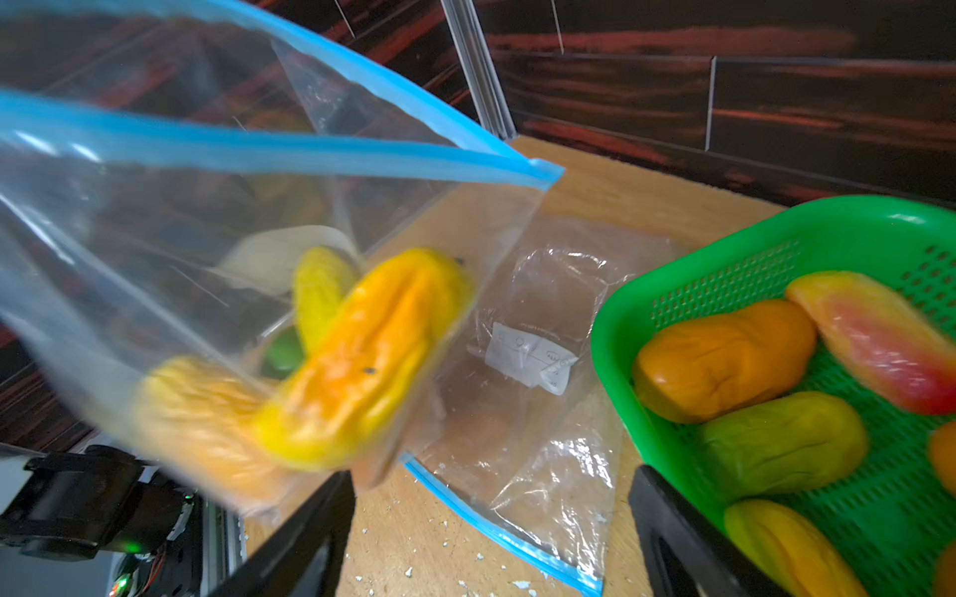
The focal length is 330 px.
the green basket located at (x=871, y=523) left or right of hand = right
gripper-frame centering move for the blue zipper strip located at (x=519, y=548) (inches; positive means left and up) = [-1.1, -8.7]
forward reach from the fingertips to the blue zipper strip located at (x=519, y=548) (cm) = 10.4
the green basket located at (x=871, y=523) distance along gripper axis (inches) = 2.9
